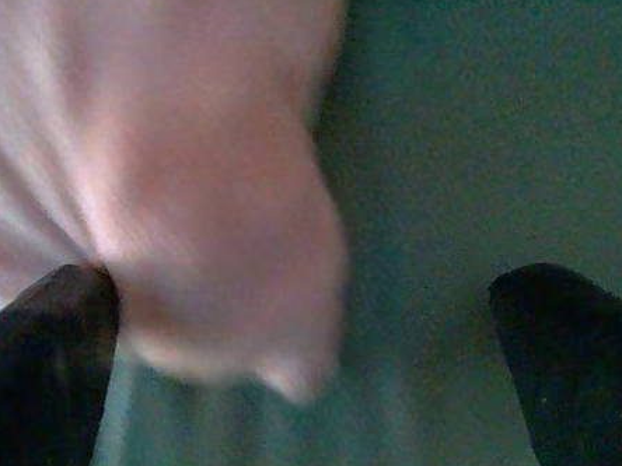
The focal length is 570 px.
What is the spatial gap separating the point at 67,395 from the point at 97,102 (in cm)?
4.0

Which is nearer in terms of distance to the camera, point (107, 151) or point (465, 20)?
point (107, 151)

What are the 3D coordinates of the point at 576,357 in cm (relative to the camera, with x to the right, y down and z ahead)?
(3.6, 1.7, 7.8)

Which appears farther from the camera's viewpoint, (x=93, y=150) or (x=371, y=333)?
(x=371, y=333)

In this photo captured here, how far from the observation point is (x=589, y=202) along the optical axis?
11.1 centimetres

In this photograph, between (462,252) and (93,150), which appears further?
(462,252)

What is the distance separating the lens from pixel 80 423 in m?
0.075

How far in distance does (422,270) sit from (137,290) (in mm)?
55

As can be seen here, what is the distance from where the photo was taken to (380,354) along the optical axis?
11.2cm

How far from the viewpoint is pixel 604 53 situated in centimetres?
11.4

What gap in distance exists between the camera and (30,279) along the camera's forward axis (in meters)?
0.089

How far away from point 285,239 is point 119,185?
0.027 meters

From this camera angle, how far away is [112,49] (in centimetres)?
7.5

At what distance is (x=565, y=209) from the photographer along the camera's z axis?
111mm

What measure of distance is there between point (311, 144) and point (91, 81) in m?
0.040

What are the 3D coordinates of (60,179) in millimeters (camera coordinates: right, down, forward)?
(-37, -8, 80)

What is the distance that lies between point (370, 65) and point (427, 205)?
2.9 centimetres

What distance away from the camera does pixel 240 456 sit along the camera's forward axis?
11.5cm

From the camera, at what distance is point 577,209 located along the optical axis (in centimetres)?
11.1

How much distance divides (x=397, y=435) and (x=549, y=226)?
51 millimetres

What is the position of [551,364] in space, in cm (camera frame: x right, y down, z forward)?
(3.5, 1.9, 8.4)
